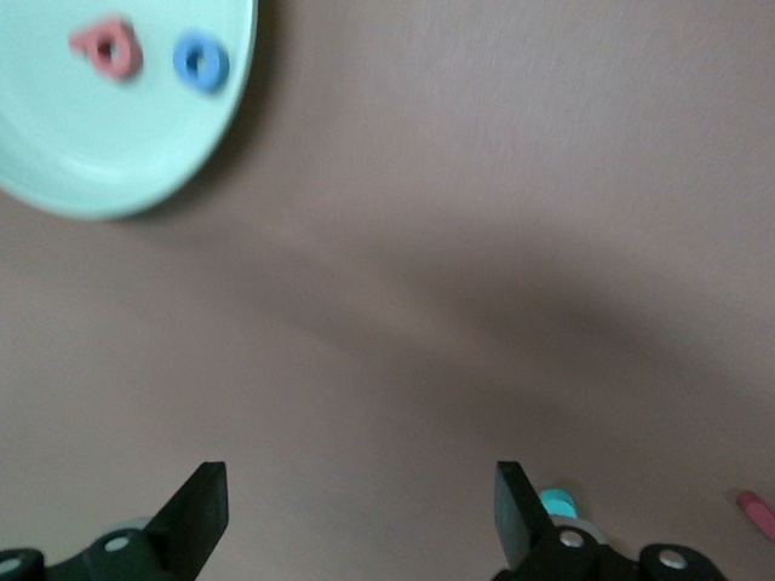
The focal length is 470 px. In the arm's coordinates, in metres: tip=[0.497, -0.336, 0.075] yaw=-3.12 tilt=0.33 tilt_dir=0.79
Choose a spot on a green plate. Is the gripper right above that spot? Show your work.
Green plate: at (95, 148)
Going straight down, the gripper lands at: (409, 368)
Gap right in the picture ≈ -0.164 m
Gap up in the picture ≈ 0.111 m
Picture right, in the arm's axes = (cos(yaw), sin(yaw)) = (cos(-3.12), sin(-3.12)) = (-1.000, -0.022)
Picture up, in the arm's axes = (-sin(yaw), cos(yaw)) = (0.022, -1.000)
Move = gap right · picture right + gap up · picture up = -0.164 · (-1.000, -0.022) + 0.111 · (0.022, -1.000) = (0.166, -0.107) m
New position = tip + move = (0.497, -0.336) + (0.166, -0.107) = (0.663, -0.443) m
Distance to move = √(0.166² + (-0.107)²) = 0.197 m
Lined up (within 0.02 m)? 0.197 ≥ 0.02, so no
